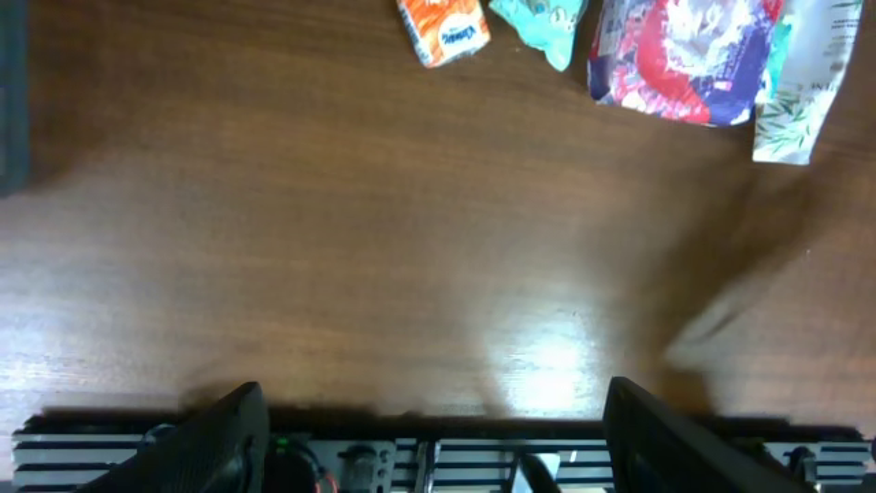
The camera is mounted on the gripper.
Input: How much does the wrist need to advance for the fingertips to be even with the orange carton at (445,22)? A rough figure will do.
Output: 29 centimetres
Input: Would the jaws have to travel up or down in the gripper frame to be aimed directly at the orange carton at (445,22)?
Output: up
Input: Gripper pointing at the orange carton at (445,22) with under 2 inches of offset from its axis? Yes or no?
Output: no
